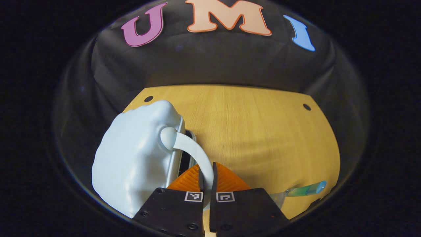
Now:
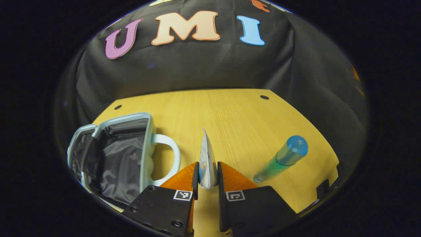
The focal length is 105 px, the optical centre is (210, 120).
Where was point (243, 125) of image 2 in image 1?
[286, 142]
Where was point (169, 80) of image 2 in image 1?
[210, 72]
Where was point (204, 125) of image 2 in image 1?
[252, 139]
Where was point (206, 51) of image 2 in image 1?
[256, 46]
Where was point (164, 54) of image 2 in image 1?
[206, 43]
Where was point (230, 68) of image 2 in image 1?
[278, 68]
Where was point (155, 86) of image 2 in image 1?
[193, 77]
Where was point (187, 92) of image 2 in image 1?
[230, 87]
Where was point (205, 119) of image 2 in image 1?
[253, 130]
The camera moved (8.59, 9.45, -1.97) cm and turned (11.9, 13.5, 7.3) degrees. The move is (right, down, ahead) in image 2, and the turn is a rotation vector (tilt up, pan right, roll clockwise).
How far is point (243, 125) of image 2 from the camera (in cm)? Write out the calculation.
Same point in image 1: (286, 142)
Lens distortion: too large to triangulate
Estimated depth ≈ 32.2 cm
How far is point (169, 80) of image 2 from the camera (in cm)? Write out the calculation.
Same point in image 1: (210, 72)
Lens distortion: too large to triangulate
Estimated depth ≈ 49.7 cm
